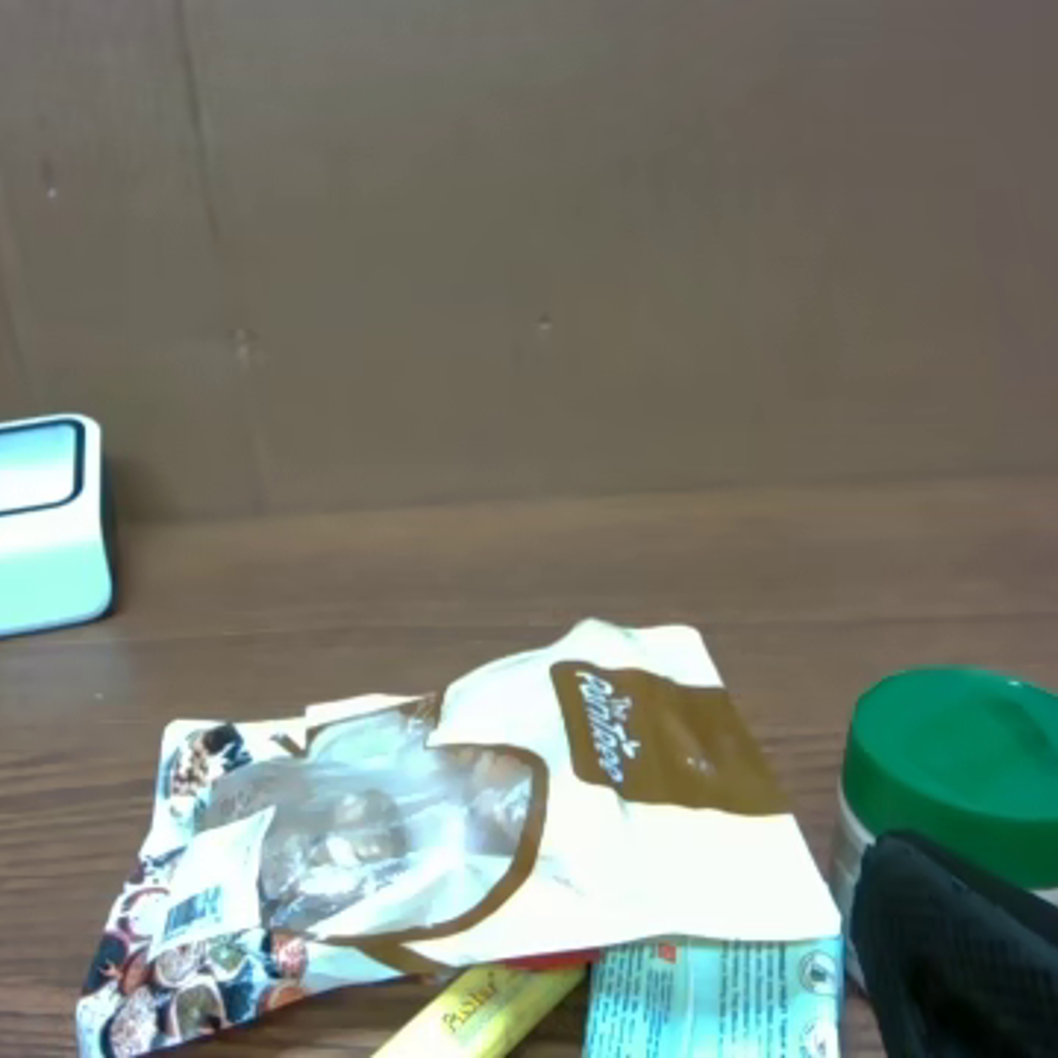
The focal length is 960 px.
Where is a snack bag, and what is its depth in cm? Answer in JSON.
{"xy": [533, 812], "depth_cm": 27.4}
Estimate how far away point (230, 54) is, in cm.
53.7
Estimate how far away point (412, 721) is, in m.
0.35
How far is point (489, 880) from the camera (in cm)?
27.3
